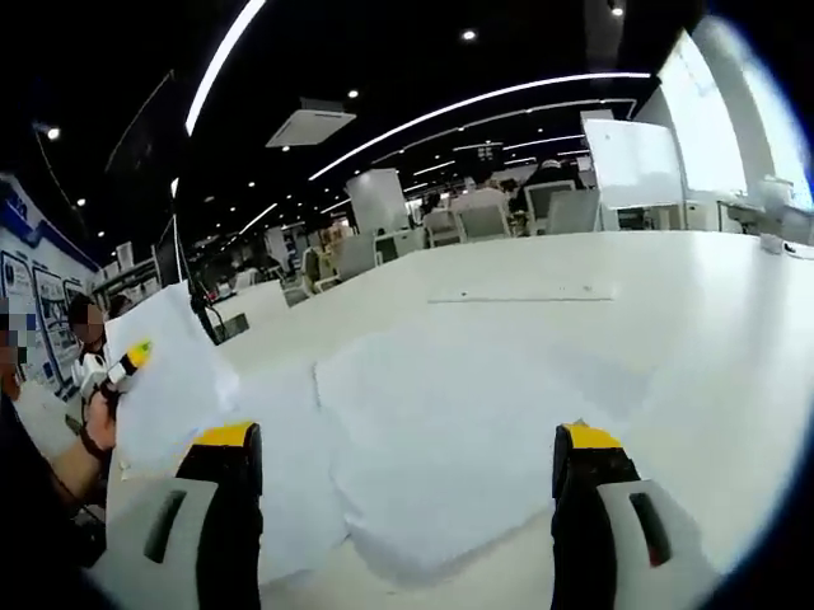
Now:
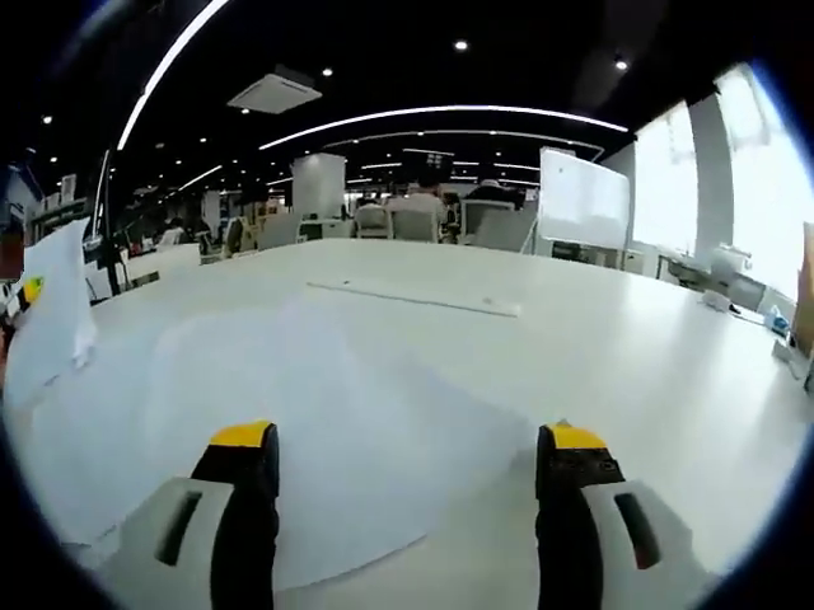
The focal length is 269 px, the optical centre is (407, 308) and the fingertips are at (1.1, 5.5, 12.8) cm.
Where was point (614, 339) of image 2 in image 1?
[697, 305]
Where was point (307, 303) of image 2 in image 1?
[431, 318]
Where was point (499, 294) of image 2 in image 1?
[593, 279]
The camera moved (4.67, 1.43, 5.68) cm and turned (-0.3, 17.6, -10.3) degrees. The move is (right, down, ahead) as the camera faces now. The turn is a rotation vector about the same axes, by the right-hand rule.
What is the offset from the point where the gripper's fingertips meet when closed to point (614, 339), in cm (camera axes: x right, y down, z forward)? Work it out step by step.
Match in image 1: (697, 305)
Lens distortion: too large to triangulate
Depth ≈ 22.2 cm
Right of the camera ≈ 22.1 cm
Down from the camera ≈ 3.4 cm
From the fingertips = (right, down, depth) - fingertips = (22.1, 3.4, 22.2) - (1.1, 5.5, 12.8) = (21.0, -2.1, 9.4) cm
If I closed now, would that point be between the fingertips? no
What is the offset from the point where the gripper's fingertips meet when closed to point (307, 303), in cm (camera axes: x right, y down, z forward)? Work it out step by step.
Match in image 1: (431, 318)
Lens distortion: too large to triangulate
Depth ≈ 30.4 cm
Right of the camera ≈ -11.9 cm
Down from the camera ≈ -0.6 cm
From the fingertips = (right, down, depth) - fingertips = (-11.9, -0.6, 30.4) - (1.1, 5.5, 12.8) = (-13.0, -6.1, 17.6) cm
If I closed now, would that point be between the fingertips? no
